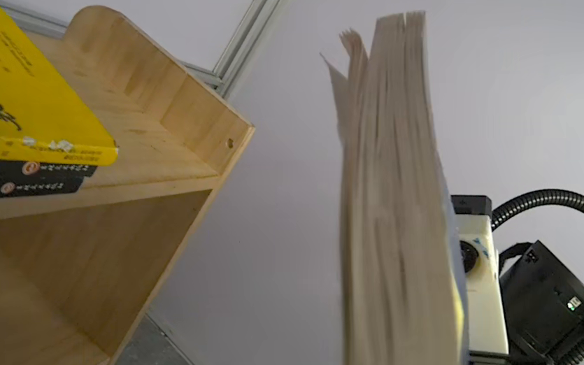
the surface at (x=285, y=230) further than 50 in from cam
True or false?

false

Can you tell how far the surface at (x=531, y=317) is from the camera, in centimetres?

28.8 cm

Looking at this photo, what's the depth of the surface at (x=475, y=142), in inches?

28.5 in

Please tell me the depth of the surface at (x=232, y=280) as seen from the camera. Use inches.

34.7 in

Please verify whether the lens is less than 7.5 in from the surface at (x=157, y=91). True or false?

false

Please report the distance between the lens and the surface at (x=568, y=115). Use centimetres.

66.6 cm

